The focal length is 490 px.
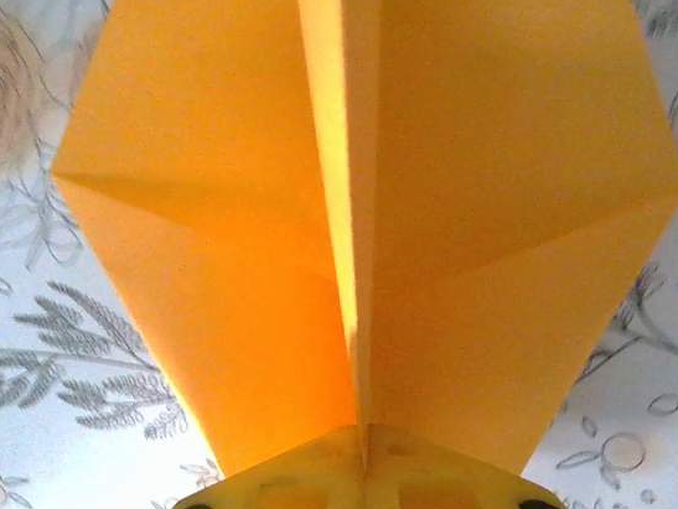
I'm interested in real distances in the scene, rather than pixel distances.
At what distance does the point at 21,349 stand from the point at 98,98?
0.081m

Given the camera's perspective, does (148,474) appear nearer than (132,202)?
No

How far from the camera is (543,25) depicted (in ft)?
0.244

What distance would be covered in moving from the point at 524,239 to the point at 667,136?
29 mm

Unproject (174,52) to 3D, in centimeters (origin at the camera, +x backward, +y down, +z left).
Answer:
(-7.7, -3.2, 2.6)

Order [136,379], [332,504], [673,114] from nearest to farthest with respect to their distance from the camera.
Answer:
1. [332,504]
2. [673,114]
3. [136,379]

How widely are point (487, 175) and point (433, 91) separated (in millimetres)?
15

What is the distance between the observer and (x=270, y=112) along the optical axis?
0.076 m

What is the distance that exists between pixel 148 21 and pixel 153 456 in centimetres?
10.0

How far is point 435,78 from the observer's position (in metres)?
0.073

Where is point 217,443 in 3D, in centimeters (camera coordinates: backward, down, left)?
(-9.3, 3.6, 2.3)

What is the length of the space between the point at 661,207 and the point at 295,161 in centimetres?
5.8

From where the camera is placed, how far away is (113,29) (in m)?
0.078

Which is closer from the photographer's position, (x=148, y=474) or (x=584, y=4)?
(x=584, y=4)

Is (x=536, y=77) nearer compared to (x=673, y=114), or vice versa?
(x=536, y=77)

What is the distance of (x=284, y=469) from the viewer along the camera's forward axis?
2.85 inches

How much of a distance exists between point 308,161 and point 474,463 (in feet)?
0.173

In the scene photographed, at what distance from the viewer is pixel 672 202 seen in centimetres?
7.4

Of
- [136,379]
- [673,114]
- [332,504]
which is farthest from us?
[136,379]

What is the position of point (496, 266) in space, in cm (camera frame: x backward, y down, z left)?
(-7.3, 0.2, -2.4)

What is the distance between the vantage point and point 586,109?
7.4cm

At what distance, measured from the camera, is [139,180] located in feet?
0.247

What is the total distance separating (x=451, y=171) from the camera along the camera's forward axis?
0.073 meters
